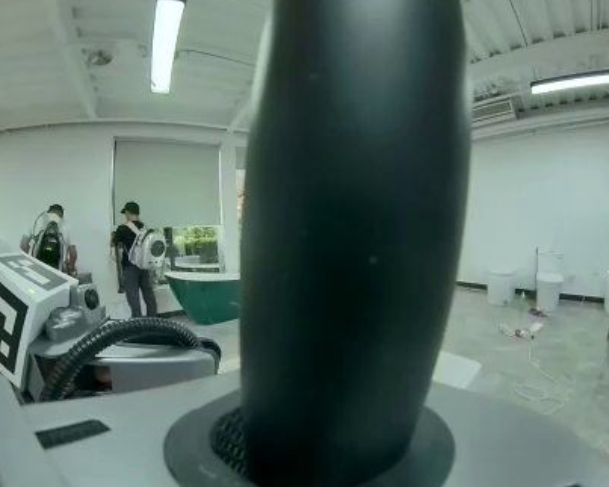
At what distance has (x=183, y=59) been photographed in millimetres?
1749

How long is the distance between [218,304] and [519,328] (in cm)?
339.6

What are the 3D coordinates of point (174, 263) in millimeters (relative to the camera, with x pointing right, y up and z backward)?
(-1876, -288, -3050)

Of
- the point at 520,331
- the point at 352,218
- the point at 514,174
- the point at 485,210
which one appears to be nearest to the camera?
the point at 352,218

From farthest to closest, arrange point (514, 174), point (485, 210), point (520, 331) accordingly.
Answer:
point (485, 210) > point (514, 174) > point (520, 331)

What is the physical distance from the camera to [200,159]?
313.1 cm

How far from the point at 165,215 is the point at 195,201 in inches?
18.54

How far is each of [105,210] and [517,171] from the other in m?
5.653

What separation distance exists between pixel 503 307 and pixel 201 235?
434.4 cm

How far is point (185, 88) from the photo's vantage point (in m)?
2.210

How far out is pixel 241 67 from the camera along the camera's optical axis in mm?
2021

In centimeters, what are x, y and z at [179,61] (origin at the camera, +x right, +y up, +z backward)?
(-124.9, 179.0, -175.5)

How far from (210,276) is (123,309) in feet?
4.176

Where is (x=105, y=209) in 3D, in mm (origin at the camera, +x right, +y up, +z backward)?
(-2545, 442, -2391)

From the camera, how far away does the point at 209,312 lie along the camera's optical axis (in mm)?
2564

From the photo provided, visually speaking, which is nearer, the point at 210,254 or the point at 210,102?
the point at 210,102

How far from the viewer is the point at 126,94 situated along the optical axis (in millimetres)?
2024

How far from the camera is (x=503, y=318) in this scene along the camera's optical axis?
2.038m

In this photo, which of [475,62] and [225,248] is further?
[225,248]

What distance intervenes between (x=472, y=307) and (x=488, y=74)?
2.781 m

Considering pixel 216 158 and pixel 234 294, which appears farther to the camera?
pixel 216 158

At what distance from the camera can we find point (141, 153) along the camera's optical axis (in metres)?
2.654

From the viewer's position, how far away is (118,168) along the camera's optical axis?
250.2cm
